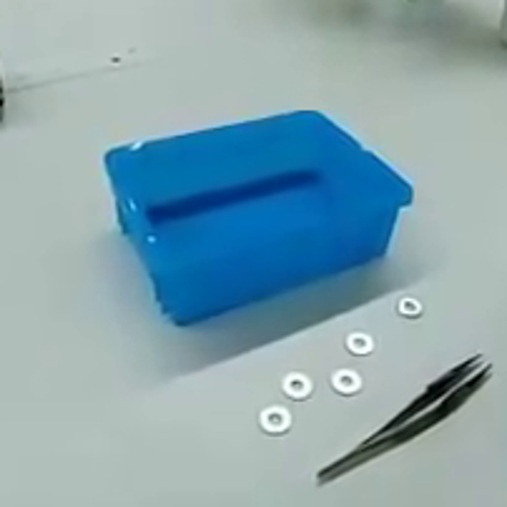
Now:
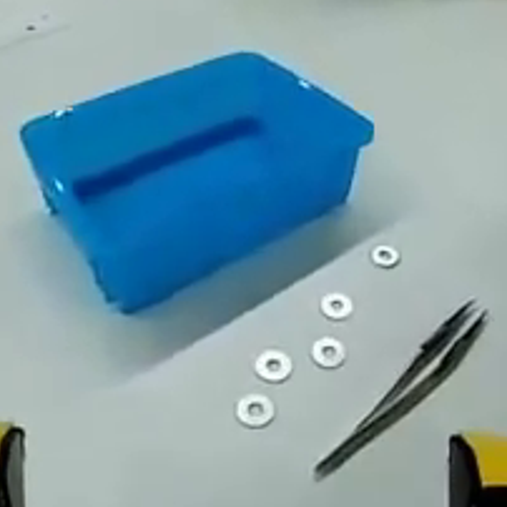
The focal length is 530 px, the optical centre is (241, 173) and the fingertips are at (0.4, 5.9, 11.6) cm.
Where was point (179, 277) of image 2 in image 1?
[227, 301]
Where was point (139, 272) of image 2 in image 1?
[194, 292]
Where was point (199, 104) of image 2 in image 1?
[264, 153]
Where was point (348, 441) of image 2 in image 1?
[350, 456]
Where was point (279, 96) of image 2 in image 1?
[335, 155]
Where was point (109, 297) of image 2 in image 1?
[165, 308]
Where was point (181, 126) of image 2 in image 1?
[247, 171]
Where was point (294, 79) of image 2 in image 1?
[350, 140]
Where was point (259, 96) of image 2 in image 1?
[318, 152]
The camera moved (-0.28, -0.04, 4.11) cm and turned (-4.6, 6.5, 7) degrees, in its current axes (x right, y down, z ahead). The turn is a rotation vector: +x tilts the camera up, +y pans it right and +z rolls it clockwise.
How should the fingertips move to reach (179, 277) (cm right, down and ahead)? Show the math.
Match in image 1: (227, 301)
Lens distortion: small
Without the rotation = (227, 301) rotated by (4.6, -6.5, -7) degrees = (180, 262)
Parallax in y = 262 - 277 = -15 px
Pixels from centre = 262 - 173 = 89 px
Depth = (focal length * move down - pixels from centre * move ahead) / parallax = (530 * (-0.04) - 89 * 4.11) / (-15) = (-21.2 - 365.79) / (-15) = -386.99 / (-15) = 25.8 cm
Right of the camera = (x - centre x) * depth / focal length = (179 - 241) * 25.8 / 530 = -3.0 cm
Down from the camera = (y - centre y) * depth / focal length = (277 - 173) * 25.8 / 530 = 5.1 cm
From the fingertips = (right, down, depth) - fingertips = (-3.0, 5.1, 25.8) - (0.4, 5.9, 11.6) = (-3.4, -0.8, 14.2) cm
Between the fingers? no
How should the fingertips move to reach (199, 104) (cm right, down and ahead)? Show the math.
Match in image 1: (264, 153)
Lens distortion: small
Without the rotation = (264, 153) rotated by (4.6, -6.5, -7) degrees = (199, 111)
Parallax in y = 111 - 104 = 7 px, too small to triangulate
Estimated depth: about 34.1 cm
Right of the camera = (x - centre x) * depth / focal length = (199 - 241) * 34.1 / 530 = -2.7 cm
Down from the camera = (y - centre y) * depth / focal length = (104 - 173) * 34.1 / 530 = -4.4 cm
From the fingertips = (right, down, depth) - fingertips = (-2.7, -4.4, 34.1) - (0.4, 5.9, 11.6) = (-3.1, -10.3, 22.5) cm
Between the fingers? no
